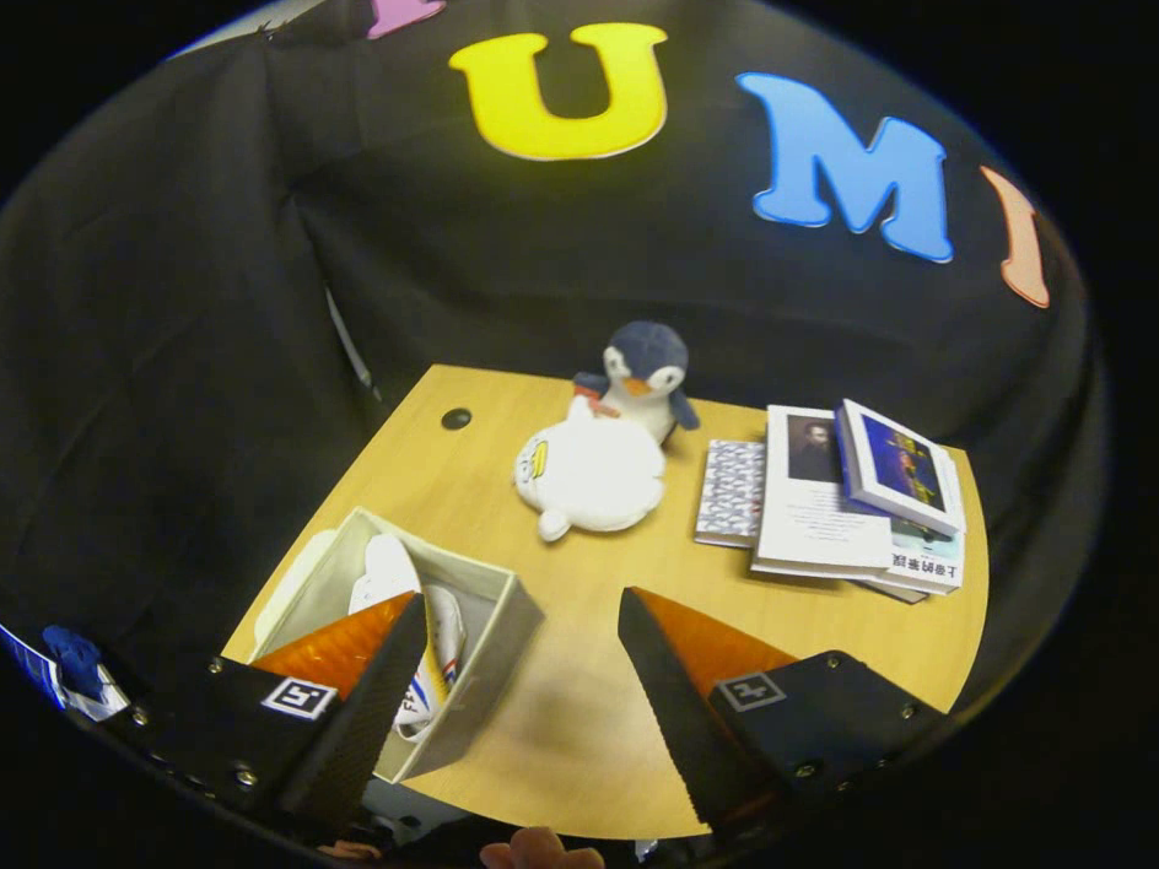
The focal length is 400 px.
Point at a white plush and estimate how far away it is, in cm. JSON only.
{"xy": [588, 462], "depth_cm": 45.3}
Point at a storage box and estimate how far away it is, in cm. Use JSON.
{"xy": [501, 615], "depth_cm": 28.7}
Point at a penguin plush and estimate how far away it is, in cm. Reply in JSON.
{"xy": [637, 394], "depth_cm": 47.3}
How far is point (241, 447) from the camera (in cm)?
81.2
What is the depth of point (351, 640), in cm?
10.3
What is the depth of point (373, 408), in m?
1.144
